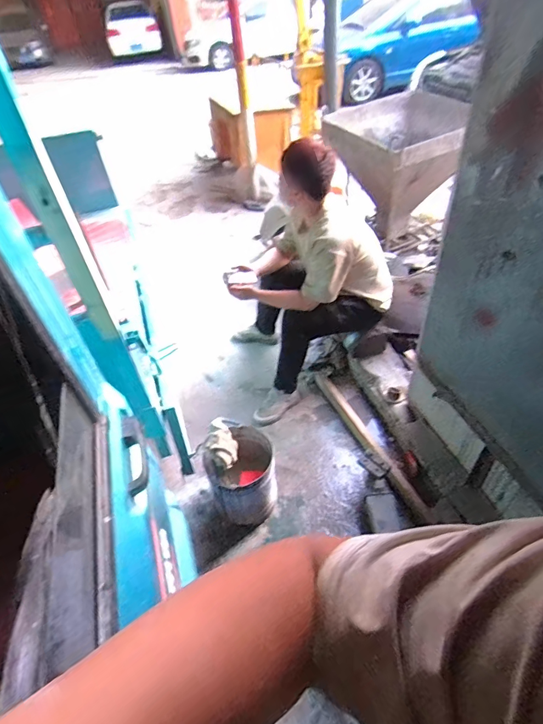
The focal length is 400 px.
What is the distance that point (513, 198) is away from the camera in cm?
99.3

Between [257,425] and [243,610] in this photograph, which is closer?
[243,610]

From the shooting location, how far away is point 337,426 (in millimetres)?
2052

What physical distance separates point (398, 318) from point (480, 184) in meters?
1.203

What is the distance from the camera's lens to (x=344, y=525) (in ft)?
5.394

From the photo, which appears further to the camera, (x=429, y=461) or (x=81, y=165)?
(x=81, y=165)

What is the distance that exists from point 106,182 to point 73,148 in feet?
0.776

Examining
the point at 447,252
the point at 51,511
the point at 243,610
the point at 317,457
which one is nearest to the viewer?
the point at 243,610

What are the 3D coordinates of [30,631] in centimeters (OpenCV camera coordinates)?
(-24.5, 27.4, 40.3)

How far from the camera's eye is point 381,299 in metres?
1.882

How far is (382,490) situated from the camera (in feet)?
5.316

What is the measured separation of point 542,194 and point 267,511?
1.449 m

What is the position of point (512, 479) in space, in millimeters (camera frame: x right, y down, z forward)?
(787, 383, 1300)

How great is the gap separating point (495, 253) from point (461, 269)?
0.524 ft

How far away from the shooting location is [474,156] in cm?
107.7

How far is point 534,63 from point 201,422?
6.140 feet

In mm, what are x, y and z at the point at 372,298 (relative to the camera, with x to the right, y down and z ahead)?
(477, -301, 1874)

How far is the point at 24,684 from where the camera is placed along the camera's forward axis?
0.366m

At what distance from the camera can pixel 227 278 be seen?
1.853m

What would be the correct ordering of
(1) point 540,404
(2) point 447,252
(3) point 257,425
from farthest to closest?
(3) point 257,425, (2) point 447,252, (1) point 540,404

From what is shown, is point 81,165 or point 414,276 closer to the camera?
point 414,276

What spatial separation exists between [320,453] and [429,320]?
2.660 ft

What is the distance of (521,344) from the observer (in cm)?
110.3
